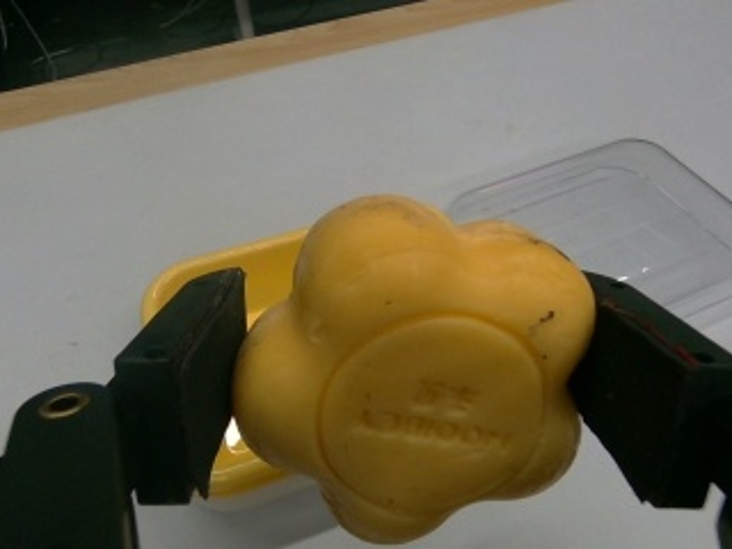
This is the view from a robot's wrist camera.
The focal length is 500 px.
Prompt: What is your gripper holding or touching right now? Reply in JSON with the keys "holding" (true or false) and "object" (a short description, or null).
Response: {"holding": true, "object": "yellow flower-shaped object with a round embossed face"}

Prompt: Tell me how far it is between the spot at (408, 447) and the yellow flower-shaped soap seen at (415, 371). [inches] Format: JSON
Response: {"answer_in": 0.6}

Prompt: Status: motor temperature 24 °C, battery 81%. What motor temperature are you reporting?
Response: 24 °C

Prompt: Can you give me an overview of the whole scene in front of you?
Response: I'm looking down at a pale work surface with a wooden edge, and the area beyond it is dark with a few thin cables. A yellow flower-shaped item is between my two dark gripper fingers, partly hiding a yellow container behind it. A clear plastic lid or tray lies on the surface to the right.

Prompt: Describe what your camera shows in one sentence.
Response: A dark two-fingered gripper holds a yellow flower-shaped object with raised lettering above a pale tabletop, with a yellow container and a clear plastic lid or tray behind it.

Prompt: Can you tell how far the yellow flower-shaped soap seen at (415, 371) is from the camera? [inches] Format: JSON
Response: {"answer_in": 3.1}

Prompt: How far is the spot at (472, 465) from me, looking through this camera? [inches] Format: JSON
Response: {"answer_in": 3.3}

